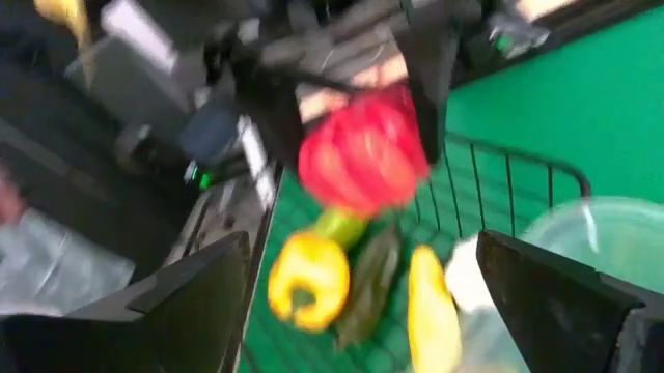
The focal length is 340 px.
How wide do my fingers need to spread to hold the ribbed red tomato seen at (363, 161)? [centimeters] 6.5 cm, roughly.
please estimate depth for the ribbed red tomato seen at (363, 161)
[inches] 6.7 in, roughly.
